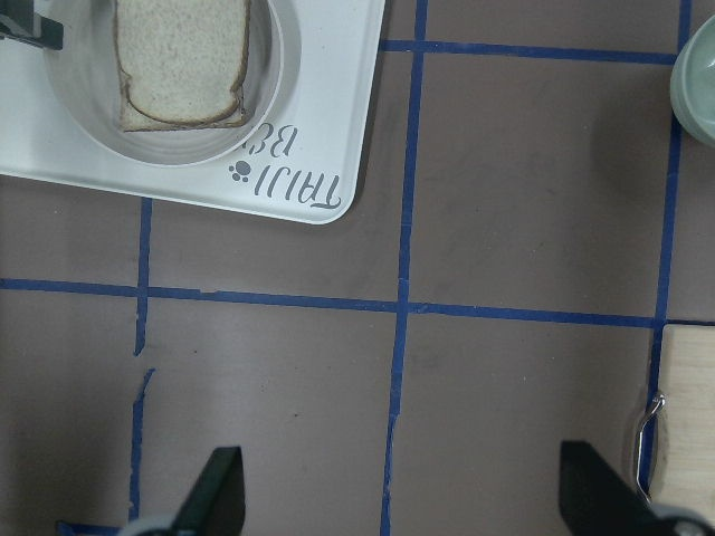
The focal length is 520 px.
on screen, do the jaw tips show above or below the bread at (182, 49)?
Below
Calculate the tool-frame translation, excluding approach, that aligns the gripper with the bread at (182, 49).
16.1 cm to the left; 20.9 cm up
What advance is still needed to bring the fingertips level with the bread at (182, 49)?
Around 29.8 cm
